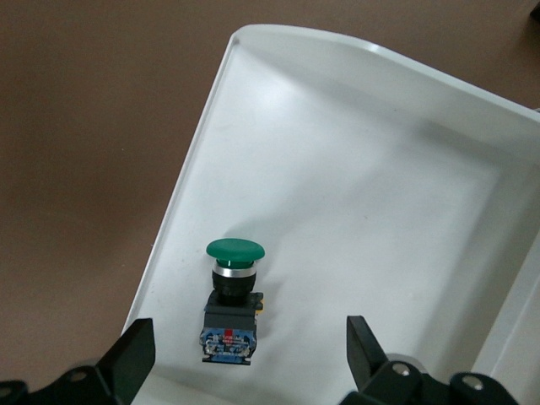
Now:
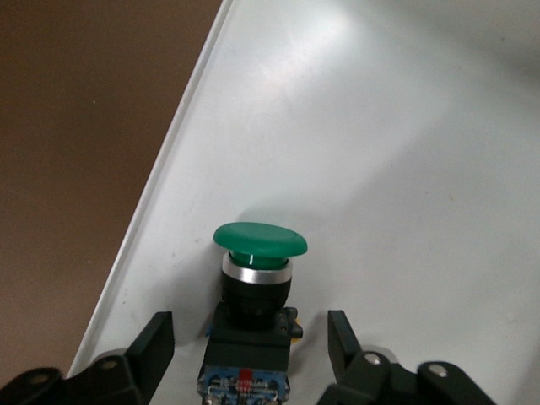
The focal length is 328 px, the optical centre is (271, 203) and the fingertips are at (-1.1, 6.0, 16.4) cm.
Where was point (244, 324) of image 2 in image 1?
[226, 302]
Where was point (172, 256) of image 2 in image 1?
[182, 261]
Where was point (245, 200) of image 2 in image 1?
[228, 223]
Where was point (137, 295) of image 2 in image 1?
[161, 287]
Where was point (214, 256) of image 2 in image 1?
[209, 260]
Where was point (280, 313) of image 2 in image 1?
[251, 296]
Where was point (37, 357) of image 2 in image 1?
[89, 335]
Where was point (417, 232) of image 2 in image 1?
[343, 240]
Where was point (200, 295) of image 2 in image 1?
[201, 285]
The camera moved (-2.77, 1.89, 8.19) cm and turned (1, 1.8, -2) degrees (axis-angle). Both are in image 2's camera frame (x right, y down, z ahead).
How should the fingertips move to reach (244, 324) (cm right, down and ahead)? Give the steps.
In image 1: (226, 302)
Lens distortion: small
Without the rotation = (226, 302) rotated by (-1, -1.8, 2) degrees = (212, 307)
Shift in x = 212 - 244 = -32 px
Pixels from centre = 212 - 271 = -59 px
Depth = (focal length * move right - pixels from centre * move ahead) / shift = (328 * (-2.77) - (-59) * 8.19) / (-32) = (-908.56 - (-483.21)) / (-32) = -425.35 / (-32) = 13.3 cm
Right of the camera = (x - centre x) * depth / focal length = (244 - 271) * 13.3 / 328 = -1.1 cm
Down from the camera = (y - centre y) * depth / focal length = (324 - 203) * 13.3 / 328 = 4.9 cm
From the fingertips = (right, down, depth) - fingertips = (-1.1, 4.9, 13.3) - (-1.1, 6.0, 16.4) = (0.0, -1.1, -3.1) cm
Is that point where the fingertips would close? maybe
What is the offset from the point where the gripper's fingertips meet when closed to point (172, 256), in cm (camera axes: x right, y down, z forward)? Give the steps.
In image 1: (182, 261)
Lens distortion: small
Without the rotation = (182, 261) rotated by (-1, -1.8, 2) degrees = (168, 264)
Shift in y = 264 - 256 = 8 px, too small to triangulate
Depth by eye: about 15.8 cm
Right of the camera = (x - centre x) * depth / focal length = (172 - 271) * 15.8 / 328 = -4.8 cm
Down from the camera = (y - centre y) * depth / focal length = (256 - 203) * 15.8 / 328 = 2.6 cm
From the fingertips = (right, down, depth) - fingertips = (-4.8, 2.6, 15.8) - (-1.1, 6.0, 16.4) = (-3.7, -3.4, -0.6) cm
Is that point where the fingertips would close? no
